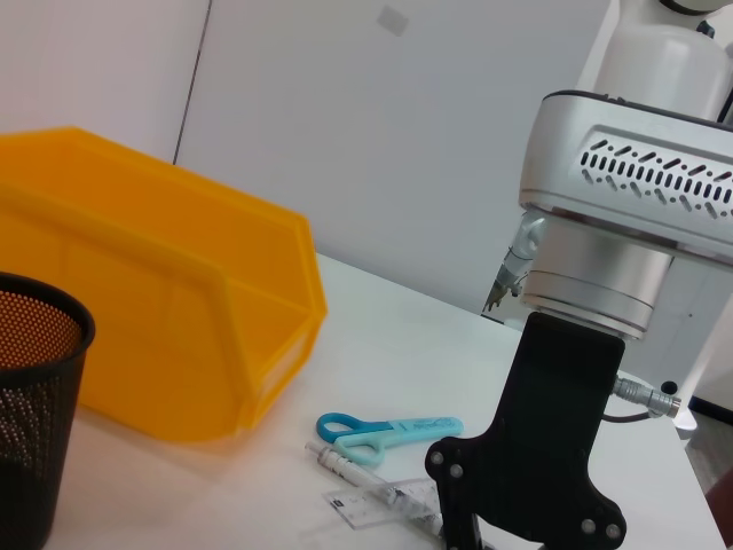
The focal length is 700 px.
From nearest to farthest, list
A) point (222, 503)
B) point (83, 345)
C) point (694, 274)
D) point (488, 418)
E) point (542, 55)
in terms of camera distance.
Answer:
1. point (83, 345)
2. point (222, 503)
3. point (488, 418)
4. point (542, 55)
5. point (694, 274)

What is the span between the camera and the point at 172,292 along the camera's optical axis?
0.360m

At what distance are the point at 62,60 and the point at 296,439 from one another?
0.362 metres

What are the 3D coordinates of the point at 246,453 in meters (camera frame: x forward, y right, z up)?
(0.417, -0.067, -0.104)

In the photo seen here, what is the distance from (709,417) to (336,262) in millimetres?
2546

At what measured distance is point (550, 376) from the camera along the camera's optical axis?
0.309 meters

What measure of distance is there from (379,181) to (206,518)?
501 millimetres

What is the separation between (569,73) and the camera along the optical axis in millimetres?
721

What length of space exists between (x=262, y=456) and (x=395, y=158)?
444mm

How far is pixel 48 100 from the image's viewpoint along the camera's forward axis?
1.866 feet

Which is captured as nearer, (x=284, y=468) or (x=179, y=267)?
(x=179, y=267)

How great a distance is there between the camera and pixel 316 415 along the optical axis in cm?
48.0

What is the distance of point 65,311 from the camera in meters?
0.305

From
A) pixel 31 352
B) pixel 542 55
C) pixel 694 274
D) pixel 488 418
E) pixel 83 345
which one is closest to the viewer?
pixel 83 345

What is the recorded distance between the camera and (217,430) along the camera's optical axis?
0.384 m

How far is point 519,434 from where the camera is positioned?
0.314 m

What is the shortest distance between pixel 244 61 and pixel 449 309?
1.173 ft

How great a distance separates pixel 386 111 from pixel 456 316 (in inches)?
9.33

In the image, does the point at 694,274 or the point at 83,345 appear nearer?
the point at 83,345

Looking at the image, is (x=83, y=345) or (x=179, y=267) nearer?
(x=83, y=345)

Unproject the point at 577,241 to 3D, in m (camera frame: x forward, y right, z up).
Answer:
(0.303, 0.095, 0.016)

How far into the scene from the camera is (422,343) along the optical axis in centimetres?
65.4

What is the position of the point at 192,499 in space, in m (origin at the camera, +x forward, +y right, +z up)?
(0.367, -0.087, -0.116)
